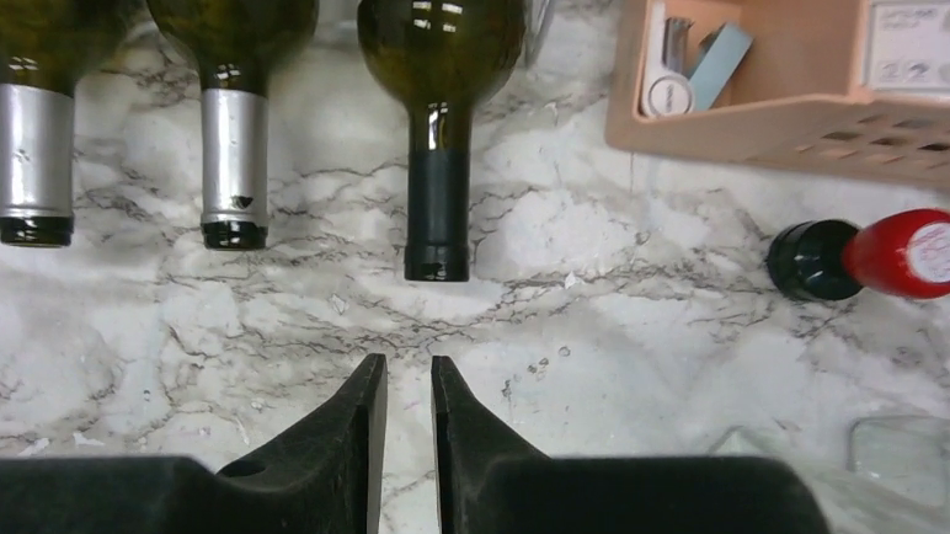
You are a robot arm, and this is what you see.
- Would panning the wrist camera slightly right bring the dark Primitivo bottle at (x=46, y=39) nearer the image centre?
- no
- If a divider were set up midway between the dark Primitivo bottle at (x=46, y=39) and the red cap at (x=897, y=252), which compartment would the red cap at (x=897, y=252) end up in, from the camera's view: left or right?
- right
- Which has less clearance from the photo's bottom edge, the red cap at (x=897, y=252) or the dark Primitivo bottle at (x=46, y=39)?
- the red cap
